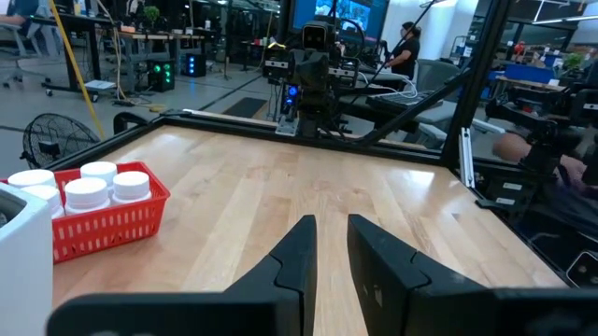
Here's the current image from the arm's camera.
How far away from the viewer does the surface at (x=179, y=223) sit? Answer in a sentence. The depth of the surface at (x=179, y=223) is 40.0cm.
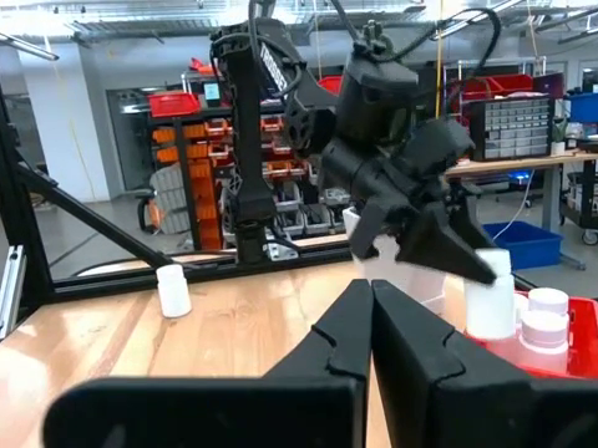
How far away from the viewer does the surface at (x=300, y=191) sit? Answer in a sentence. The depth of the surface at (x=300, y=191) is 263.8cm.
